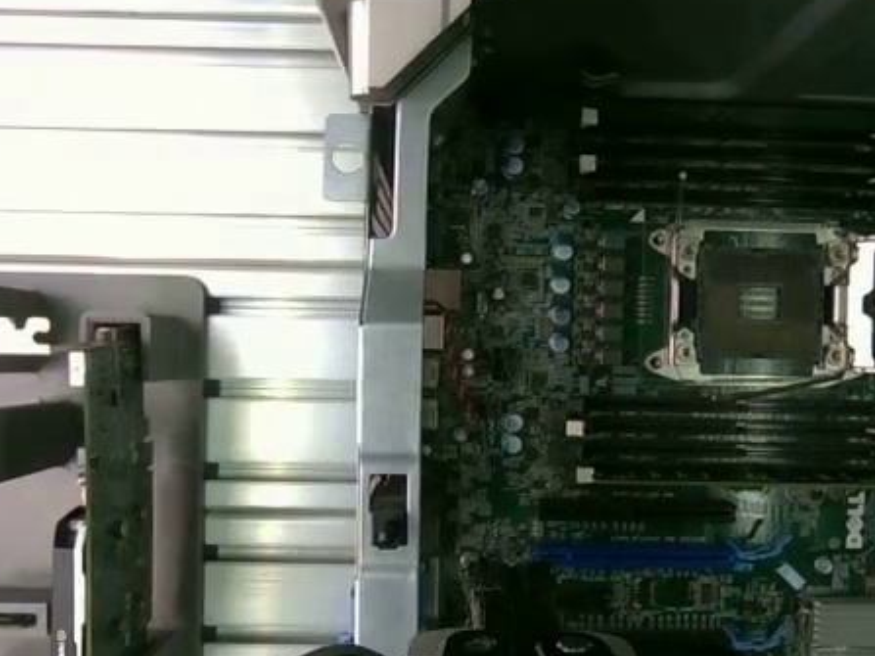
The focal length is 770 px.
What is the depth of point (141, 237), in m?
0.368
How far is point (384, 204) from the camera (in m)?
0.217
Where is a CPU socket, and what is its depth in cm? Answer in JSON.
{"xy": [758, 304], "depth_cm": 35.2}
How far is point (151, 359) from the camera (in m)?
0.329
